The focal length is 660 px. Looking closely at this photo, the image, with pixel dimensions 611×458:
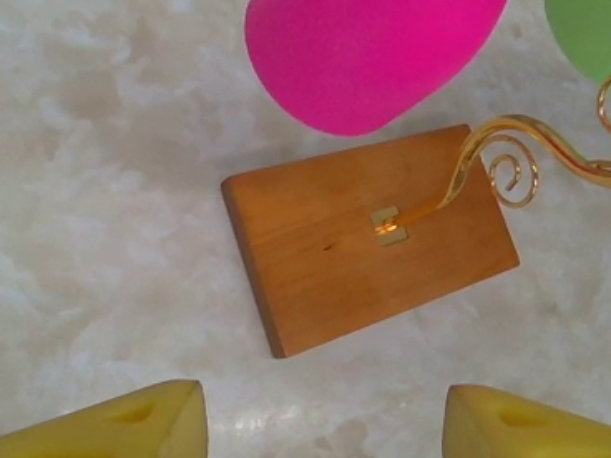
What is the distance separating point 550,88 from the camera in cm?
60.0

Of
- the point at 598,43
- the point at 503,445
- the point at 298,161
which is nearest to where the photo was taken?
the point at 503,445

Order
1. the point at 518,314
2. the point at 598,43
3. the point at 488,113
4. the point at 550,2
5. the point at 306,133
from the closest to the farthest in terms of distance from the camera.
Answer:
the point at 598,43, the point at 550,2, the point at 306,133, the point at 518,314, the point at 488,113

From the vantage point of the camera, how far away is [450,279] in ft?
1.562

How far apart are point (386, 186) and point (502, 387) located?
178 millimetres

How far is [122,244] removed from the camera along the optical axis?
15.84 inches

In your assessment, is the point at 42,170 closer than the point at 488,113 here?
Yes

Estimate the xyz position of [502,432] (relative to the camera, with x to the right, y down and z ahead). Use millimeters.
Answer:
(22, 23, 75)

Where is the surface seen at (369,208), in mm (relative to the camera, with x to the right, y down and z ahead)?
(45, -15, 459)

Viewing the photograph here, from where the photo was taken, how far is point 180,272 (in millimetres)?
414

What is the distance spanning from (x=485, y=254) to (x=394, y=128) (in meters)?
0.120

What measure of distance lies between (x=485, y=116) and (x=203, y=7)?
10.10 inches

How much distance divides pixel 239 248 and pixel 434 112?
210mm

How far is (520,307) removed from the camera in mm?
525

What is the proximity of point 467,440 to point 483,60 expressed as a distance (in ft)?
1.767

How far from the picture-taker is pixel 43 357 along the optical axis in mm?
371

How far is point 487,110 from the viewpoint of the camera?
558 millimetres

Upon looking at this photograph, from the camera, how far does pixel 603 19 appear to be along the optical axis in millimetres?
319

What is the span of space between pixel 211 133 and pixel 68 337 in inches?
6.24

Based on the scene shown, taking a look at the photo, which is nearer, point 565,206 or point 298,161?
point 298,161

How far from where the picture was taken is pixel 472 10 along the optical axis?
208mm

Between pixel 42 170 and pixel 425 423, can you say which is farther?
pixel 425 423

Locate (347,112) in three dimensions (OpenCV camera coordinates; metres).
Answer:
(0.017, -0.046, 0.254)
